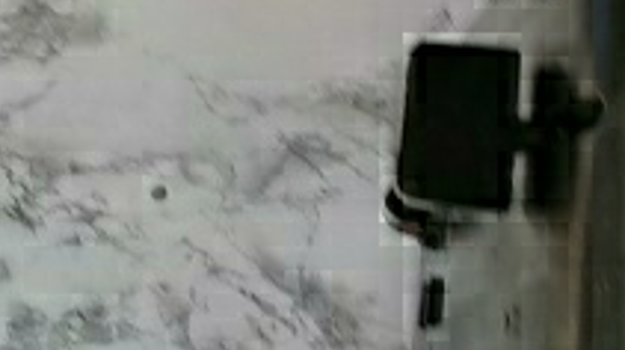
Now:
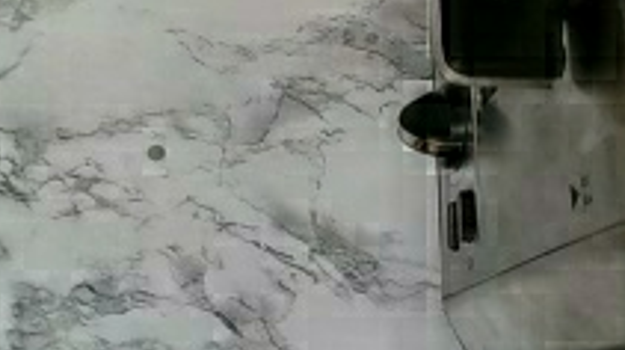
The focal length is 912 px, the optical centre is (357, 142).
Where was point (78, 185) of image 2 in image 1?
[82, 216]
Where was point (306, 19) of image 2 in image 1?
[320, 79]
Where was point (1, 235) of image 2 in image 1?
[5, 256]
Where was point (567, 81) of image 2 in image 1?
[516, 212]
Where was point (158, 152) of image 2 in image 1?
[161, 193]
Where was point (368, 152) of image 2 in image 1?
[361, 215]
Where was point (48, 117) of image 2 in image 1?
[64, 148]
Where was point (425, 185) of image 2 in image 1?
[406, 256]
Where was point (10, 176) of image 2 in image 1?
[20, 201]
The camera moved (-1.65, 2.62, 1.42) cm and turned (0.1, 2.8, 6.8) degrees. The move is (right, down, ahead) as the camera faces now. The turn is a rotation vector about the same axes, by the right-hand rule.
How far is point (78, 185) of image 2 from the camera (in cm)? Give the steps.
Same point in image 1: (82, 216)
Lens distortion: small
Corrected for the turn = (82, 216) rotated by (-0.1, -2.8, -6.8) degrees = (44, 254)
Shift in y = 254 − 185 = 69 px
Pixels from centre = 254 − 142 = 112 px
Depth = (focal length × move down − pixels from centre × move ahead) / shift = (912 × 2.62 − 112 × 1.42) / 69 = (2389.44 − 159.04) / 69 = 2230.4 / 69 = 32.3 cm
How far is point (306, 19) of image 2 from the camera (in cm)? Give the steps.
Same point in image 1: (320, 79)
Lens distortion: small
Corrected for the turn = (320, 79) rotated by (-0.1, -2.8, -6.8) degrees = (268, 88)
Shift in y = 88 − 19 = 69 px
Pixels from centre = 88 − 142 = -54 px
Depth = (focal length × move down − pixels from centre × move ahead) / shift = (912 × 2.62 − (-54) × 1.42) / 69 = (2389.44 − (-76.68)) / 69 = 2466.12 / 69 = 35.7 cm
